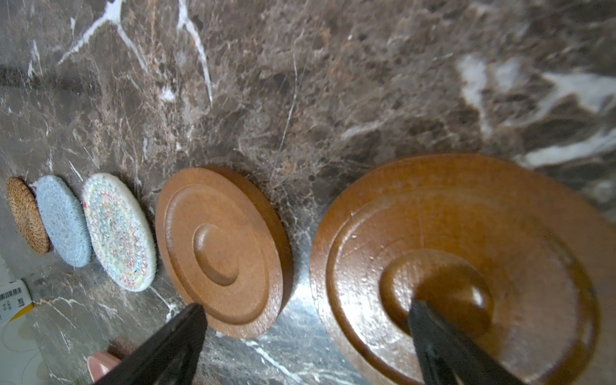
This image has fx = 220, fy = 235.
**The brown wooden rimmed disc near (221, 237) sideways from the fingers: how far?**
I'd say 5.3 centimeters left.

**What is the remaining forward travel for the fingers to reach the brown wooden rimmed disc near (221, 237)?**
Around 4.8 centimeters to go.

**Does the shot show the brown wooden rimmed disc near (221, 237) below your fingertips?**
No.

